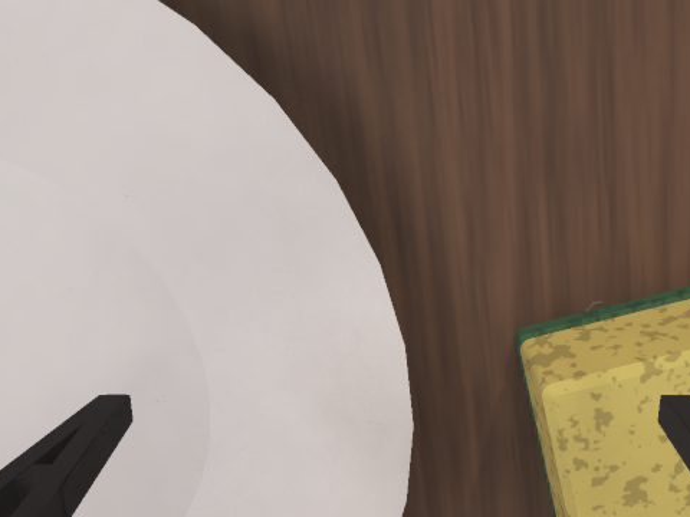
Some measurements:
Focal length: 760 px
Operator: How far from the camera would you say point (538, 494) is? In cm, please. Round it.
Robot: 20 cm or so.
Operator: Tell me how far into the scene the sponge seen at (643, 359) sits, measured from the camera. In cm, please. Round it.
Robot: That's 16 cm.
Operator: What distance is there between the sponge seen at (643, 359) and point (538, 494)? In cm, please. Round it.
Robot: Best guess: 6 cm.
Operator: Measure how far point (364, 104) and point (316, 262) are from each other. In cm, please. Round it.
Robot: I'd say 4 cm.
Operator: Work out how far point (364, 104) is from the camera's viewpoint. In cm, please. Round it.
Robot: It's roughly 17 cm from the lens.
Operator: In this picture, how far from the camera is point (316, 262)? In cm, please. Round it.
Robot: Somewhere near 17 cm.
